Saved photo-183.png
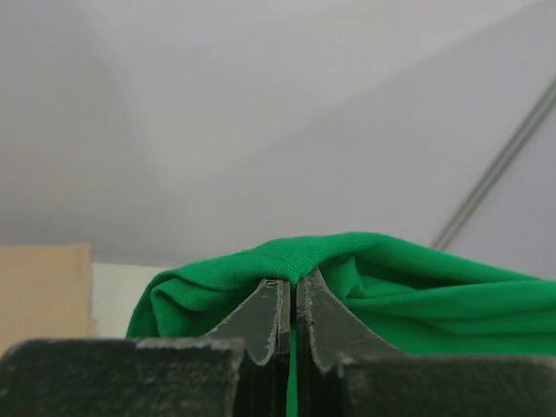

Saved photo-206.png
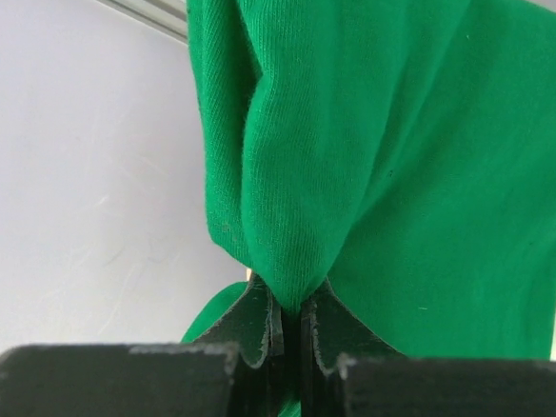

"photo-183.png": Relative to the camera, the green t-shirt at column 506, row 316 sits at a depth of 173 millimetres.
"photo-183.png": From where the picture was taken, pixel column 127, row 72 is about 639 millimetres away.
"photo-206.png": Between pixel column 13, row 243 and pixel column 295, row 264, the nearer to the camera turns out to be pixel column 295, row 264.
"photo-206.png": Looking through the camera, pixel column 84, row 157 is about 433 millimetres away.
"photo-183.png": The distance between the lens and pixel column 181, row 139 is 730 millimetres.
